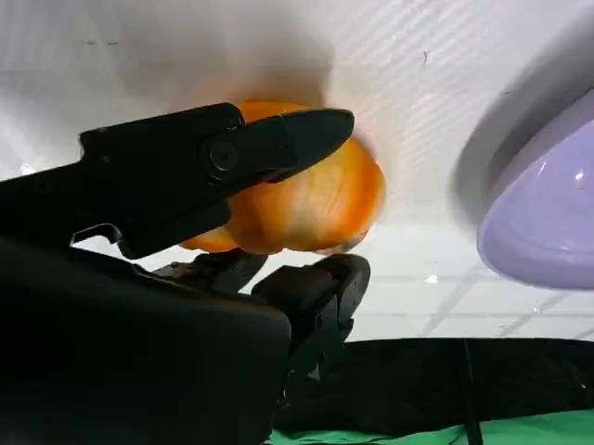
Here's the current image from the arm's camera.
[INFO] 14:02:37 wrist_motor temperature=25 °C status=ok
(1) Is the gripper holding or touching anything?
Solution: Yes, it has a rounded orange object between its black fingers.
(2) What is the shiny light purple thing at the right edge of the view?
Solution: It looks like a plate or shallow bowl, only partly in view.
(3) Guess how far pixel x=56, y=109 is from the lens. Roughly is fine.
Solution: approximately 15 cm
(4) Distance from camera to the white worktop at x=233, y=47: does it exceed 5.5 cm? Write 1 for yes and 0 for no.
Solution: 1
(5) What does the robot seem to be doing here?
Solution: It seems to be picking up or putting down an object on a white surface.
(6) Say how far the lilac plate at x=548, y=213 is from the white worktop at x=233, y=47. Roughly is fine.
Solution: approximately 18 cm
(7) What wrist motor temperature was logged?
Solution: The logged wrist motor temperature was 25 °C.
